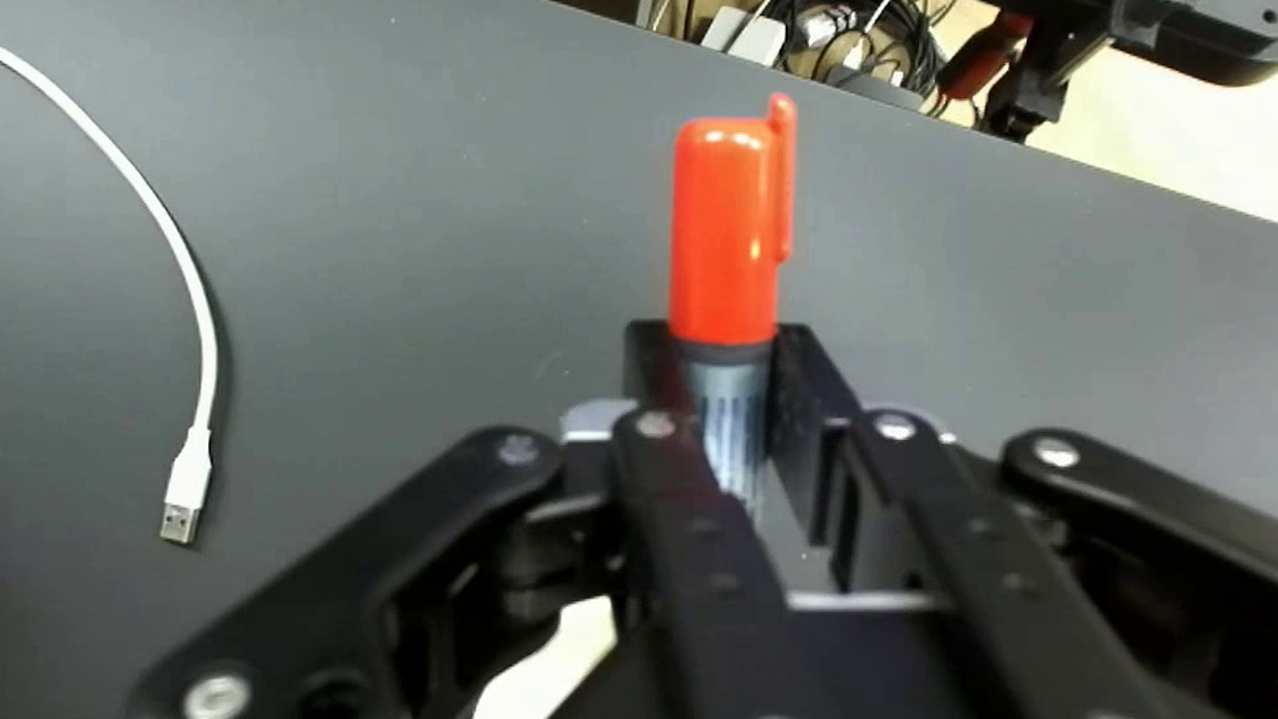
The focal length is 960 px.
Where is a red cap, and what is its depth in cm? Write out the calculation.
Pixel: (731, 228)
Opposite edges: (727, 345), (736, 120)
Apparent size = √((736 - 727)² + (345 - 120)²) = 225 px
True size ≈ 3.8 cm
Depth = focal length × true size / apparent size = 960 × 3.8 / 225 = 16.2 cm
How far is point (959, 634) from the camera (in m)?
0.088
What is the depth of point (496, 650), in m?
0.119
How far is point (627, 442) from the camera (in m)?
0.125
